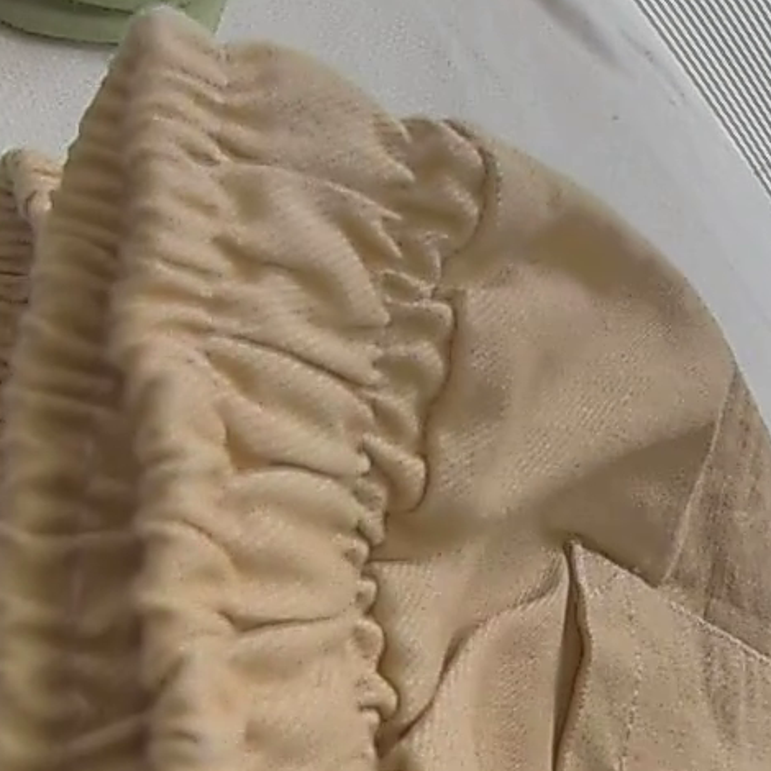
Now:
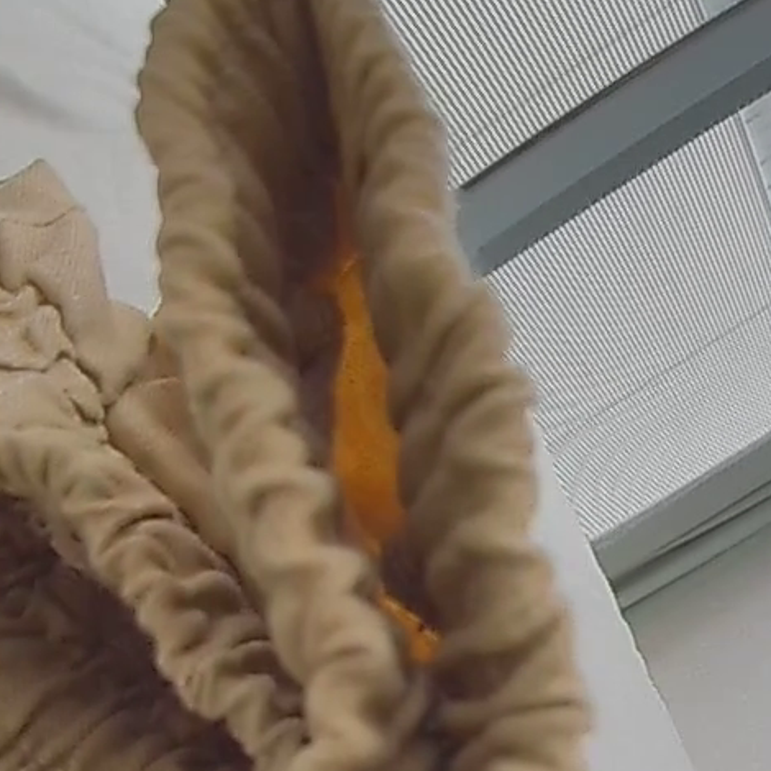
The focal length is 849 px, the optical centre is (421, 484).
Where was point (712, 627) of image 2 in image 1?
out of view
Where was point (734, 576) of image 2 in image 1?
out of view
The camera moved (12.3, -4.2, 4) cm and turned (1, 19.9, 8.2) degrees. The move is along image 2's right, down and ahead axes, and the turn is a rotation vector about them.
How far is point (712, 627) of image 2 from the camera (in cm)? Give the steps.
Match in image 1: out of view, so can't triangulate
Depth by eye ≈ 202.8 cm
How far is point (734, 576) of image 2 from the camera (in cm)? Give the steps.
Match in image 1: out of view, so can't triangulate
Depth by eye ≈ 204.5 cm
